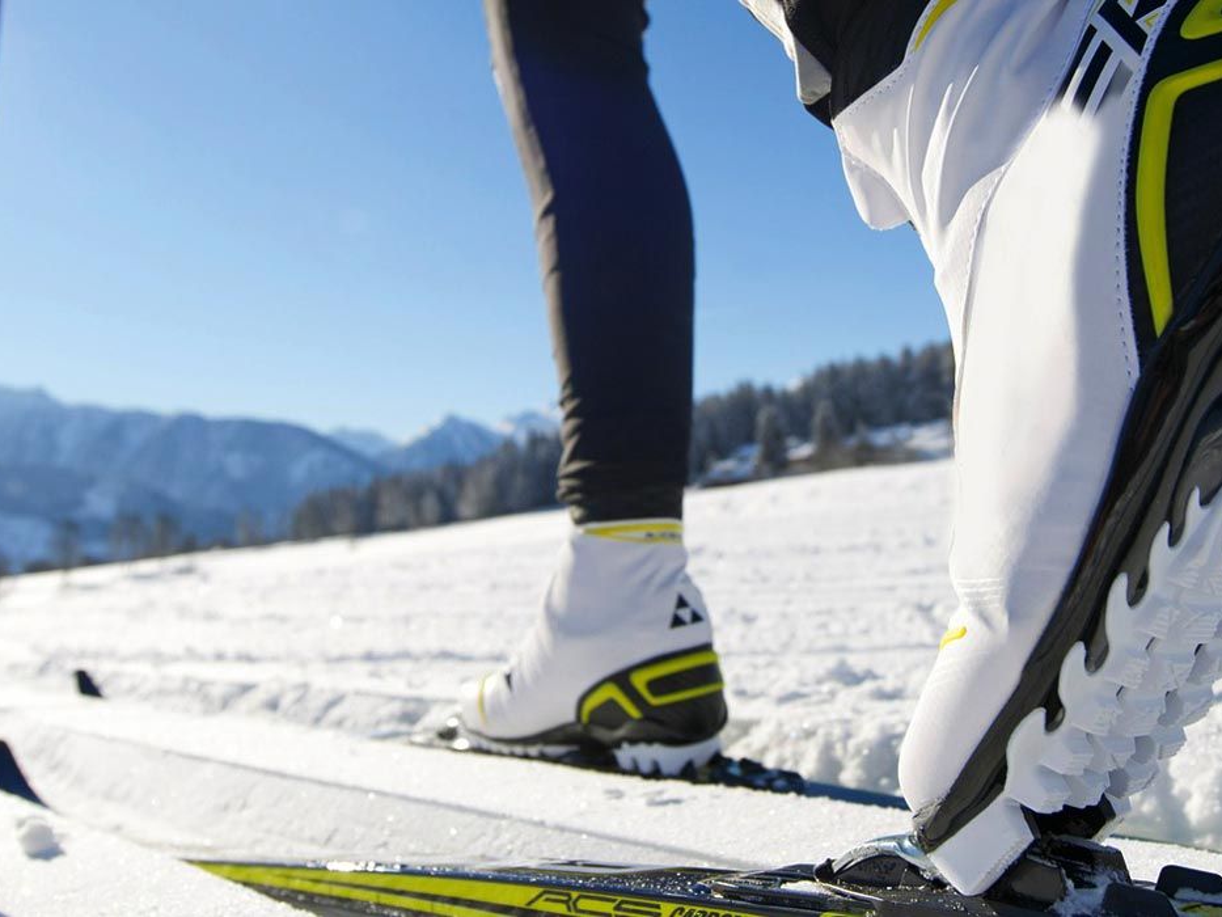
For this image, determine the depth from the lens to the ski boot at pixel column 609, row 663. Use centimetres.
106.9 centimetres from the camera.
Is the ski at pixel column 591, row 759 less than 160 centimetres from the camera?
Yes
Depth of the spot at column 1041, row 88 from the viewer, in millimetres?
Maybe 606 millimetres.
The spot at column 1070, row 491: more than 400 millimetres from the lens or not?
Yes
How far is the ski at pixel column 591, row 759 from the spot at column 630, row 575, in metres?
Best guess: 0.176 metres.
